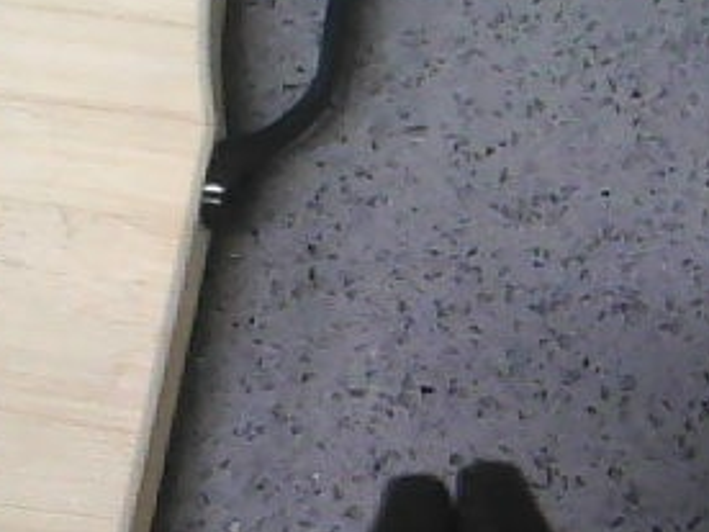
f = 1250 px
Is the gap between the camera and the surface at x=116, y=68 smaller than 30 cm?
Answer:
yep
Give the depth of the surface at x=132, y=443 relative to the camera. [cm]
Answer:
approx. 22.9 cm
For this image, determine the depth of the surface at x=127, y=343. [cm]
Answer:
approx. 23.3 cm
